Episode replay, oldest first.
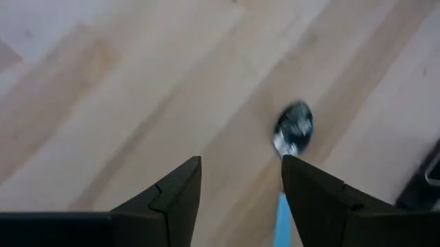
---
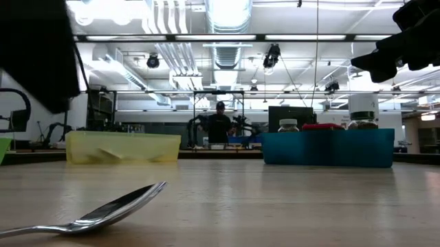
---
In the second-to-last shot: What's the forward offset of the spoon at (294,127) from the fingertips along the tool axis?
Approx. 0.057m
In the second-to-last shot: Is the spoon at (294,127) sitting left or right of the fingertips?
Right
